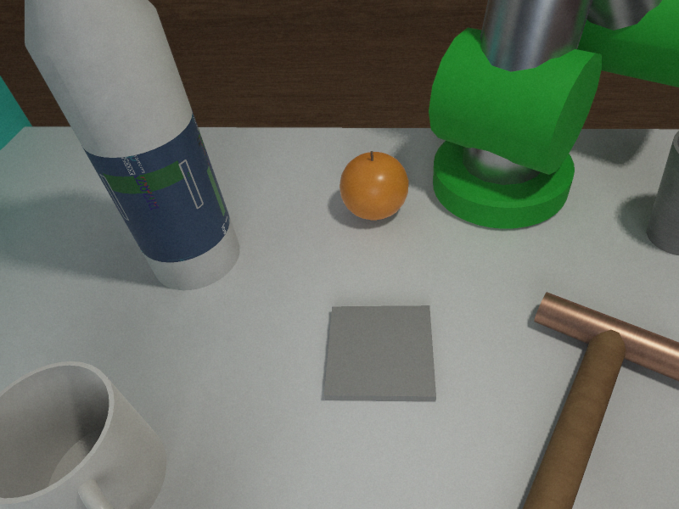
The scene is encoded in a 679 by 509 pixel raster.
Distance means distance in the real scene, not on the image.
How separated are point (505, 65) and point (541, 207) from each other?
0.136 m

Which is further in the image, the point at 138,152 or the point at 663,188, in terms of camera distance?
the point at 663,188

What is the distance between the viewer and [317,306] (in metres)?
0.451

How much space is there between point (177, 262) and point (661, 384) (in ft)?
1.315

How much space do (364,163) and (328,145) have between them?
0.149 meters

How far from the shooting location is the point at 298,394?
394 mm

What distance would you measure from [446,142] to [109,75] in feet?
1.121

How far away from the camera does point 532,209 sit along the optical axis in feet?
1.543

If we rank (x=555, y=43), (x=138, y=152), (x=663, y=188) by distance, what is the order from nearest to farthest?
(x=138, y=152)
(x=555, y=43)
(x=663, y=188)

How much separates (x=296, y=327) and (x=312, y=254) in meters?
0.087

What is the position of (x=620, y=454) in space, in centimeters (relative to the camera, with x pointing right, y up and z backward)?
(19.0, -13.5, -34.0)

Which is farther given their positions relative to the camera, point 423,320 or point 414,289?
point 414,289

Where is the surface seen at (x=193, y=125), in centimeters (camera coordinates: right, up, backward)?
(-11.6, 10.2, -39.8)

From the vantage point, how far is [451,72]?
44.0 centimetres

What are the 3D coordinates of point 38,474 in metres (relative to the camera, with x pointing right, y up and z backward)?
(-0.211, -0.154, -0.352)

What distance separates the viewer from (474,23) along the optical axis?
2.638 meters

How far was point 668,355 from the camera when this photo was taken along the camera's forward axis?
14.12 inches

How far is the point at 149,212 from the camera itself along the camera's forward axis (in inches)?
16.04

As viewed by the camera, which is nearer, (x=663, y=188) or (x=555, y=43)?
(x=555, y=43)

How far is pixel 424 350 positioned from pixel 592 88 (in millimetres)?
276

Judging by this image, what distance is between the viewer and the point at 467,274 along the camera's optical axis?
18.07 inches

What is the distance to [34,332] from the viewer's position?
0.465m

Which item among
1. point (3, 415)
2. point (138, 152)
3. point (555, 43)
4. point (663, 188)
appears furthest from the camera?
point (663, 188)
